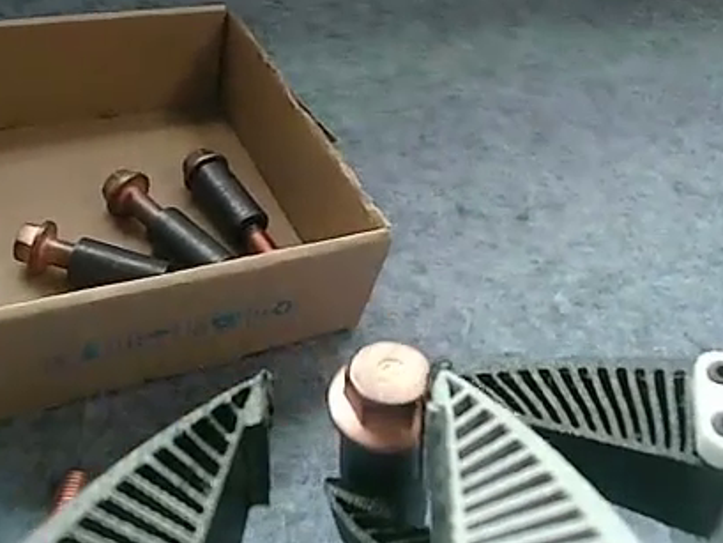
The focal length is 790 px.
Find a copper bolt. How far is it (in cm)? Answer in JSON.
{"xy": [39, 248], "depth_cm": 28.6}
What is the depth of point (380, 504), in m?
0.148
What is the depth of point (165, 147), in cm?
36.1
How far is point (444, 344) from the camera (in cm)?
31.3
